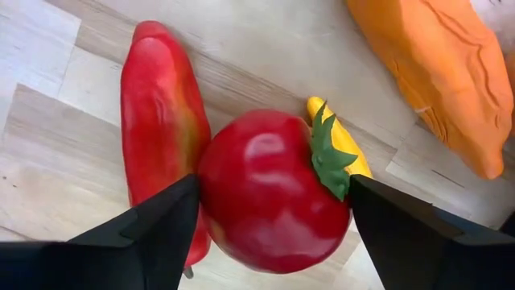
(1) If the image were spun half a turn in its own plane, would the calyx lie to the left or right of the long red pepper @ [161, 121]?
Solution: left
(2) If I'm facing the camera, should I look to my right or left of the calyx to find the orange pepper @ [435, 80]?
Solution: left
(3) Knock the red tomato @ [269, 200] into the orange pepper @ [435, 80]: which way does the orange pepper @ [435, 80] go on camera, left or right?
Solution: right
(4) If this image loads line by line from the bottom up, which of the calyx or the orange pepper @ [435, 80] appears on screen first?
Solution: the calyx
